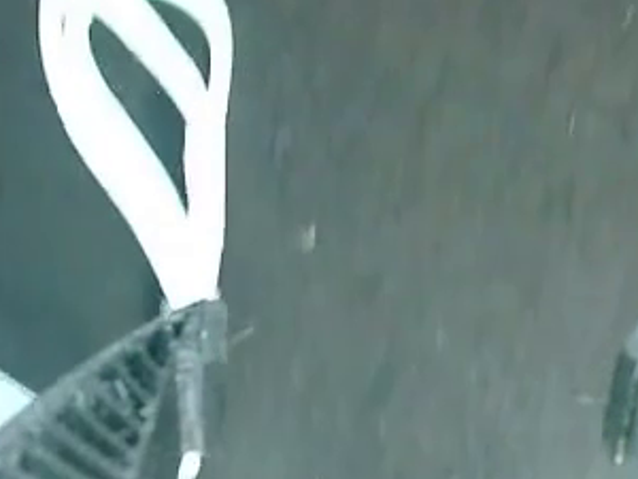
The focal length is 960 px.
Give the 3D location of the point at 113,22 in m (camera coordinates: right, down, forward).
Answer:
(-0.057, -0.060, 0.262)

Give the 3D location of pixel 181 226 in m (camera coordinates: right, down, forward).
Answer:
(-0.039, -0.004, 0.274)

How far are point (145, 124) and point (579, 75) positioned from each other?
12.0cm

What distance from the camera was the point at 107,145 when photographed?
26.9 centimetres

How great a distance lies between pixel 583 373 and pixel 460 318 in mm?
38

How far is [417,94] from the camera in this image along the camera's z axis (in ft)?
0.874

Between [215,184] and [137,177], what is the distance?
0.074 ft

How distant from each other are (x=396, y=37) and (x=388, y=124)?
0.024 meters

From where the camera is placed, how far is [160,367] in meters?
0.119

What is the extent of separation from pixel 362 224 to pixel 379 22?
0.057 metres

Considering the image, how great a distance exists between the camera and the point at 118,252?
275mm

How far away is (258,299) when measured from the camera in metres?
0.279

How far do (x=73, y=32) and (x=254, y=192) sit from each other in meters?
0.068

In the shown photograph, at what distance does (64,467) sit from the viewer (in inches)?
3.94

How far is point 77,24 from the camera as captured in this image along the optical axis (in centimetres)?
26.2

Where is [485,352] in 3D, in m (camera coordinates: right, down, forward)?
(0.047, 0.032, 0.282)

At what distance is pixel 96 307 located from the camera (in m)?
0.279

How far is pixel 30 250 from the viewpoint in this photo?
0.276 metres
